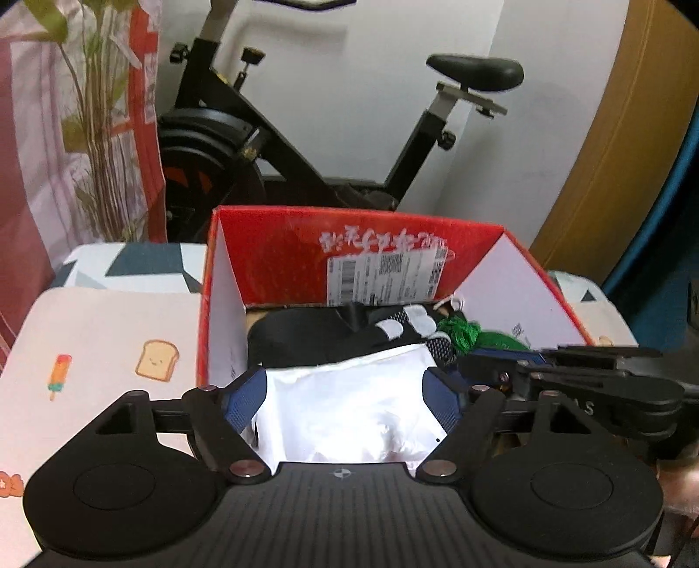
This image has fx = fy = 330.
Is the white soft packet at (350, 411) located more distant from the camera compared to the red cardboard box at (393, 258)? no
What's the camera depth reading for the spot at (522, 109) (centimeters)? 68.3 cm
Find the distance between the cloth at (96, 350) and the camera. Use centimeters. 25.6 cm
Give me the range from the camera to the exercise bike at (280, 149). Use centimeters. 72.5 cm
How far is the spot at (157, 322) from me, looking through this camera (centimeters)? 30.0 cm
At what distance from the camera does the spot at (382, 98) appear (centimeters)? 88.3 cm
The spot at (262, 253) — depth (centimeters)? 27.9 cm
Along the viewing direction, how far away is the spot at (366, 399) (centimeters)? 21.8 cm
